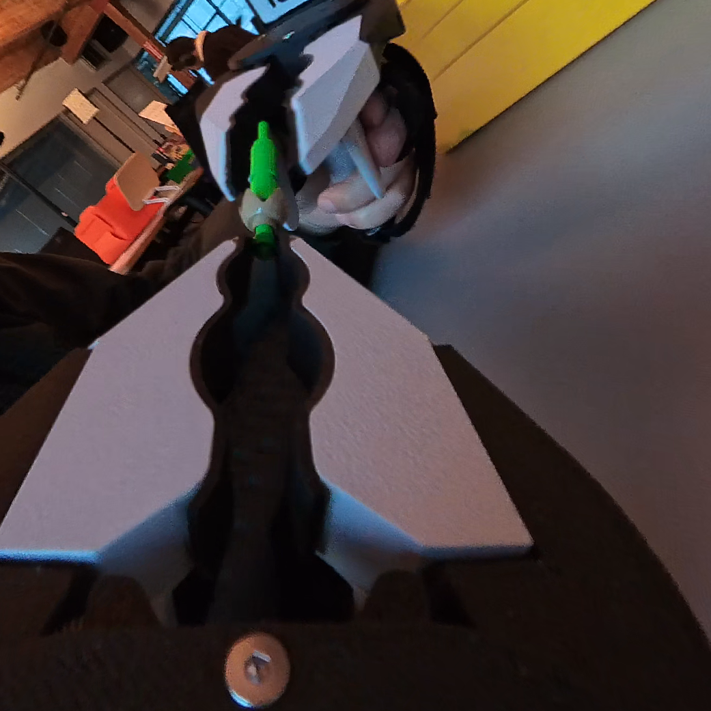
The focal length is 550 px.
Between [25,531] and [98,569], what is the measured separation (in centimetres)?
1.1

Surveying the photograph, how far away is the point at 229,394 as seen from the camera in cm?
34.9

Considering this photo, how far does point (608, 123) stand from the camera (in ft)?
0.922

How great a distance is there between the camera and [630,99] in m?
0.281

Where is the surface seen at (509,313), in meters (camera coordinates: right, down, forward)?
(0.061, -0.021, 0.244)

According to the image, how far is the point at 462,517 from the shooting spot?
7.4 centimetres

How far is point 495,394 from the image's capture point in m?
0.092

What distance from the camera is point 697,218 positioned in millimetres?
207

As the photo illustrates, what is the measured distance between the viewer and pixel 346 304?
106mm

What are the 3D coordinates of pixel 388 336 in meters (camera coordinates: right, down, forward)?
(0.005, -0.005, 0.100)

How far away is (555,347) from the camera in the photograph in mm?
216

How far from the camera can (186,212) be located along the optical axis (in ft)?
9.809

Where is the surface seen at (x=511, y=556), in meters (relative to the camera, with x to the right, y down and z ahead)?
(0.017, 0.022, 0.071)
